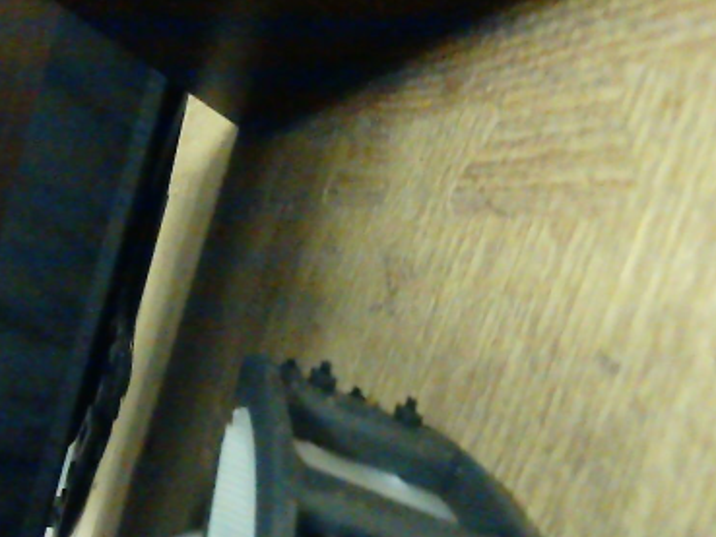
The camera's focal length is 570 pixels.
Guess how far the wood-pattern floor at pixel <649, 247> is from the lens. Approx. 0.072 m.
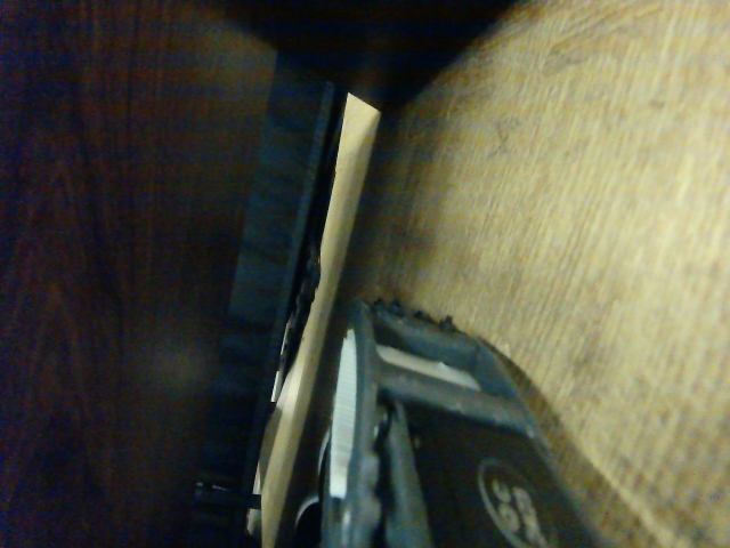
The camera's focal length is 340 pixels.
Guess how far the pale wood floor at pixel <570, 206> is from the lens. Approx. 0.076 m.
